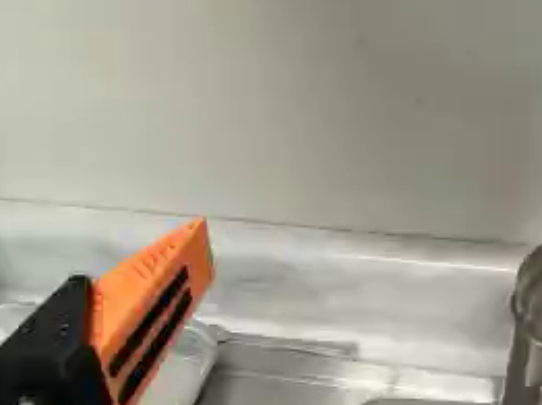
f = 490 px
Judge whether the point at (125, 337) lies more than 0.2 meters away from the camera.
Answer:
No
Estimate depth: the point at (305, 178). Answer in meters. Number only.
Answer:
0.386
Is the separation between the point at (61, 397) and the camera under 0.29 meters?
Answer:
Yes
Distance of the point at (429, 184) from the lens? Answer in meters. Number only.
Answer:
0.348
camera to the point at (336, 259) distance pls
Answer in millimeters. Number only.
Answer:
403
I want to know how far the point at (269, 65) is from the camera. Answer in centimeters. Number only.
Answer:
32.8
